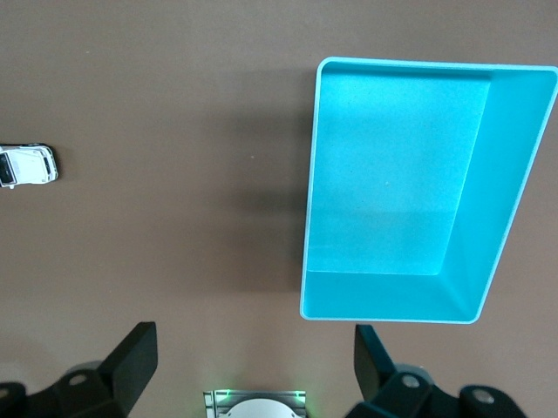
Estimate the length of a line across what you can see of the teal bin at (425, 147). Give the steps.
Real size ~ 25.1 cm
Opposite edges: (309, 184), (519, 199)
Size in pixels = sqrt((519 - 309)**2 + (199 - 184)**2) = 211 px
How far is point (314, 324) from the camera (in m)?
0.578
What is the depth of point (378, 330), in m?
0.586
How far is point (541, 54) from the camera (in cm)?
41.0
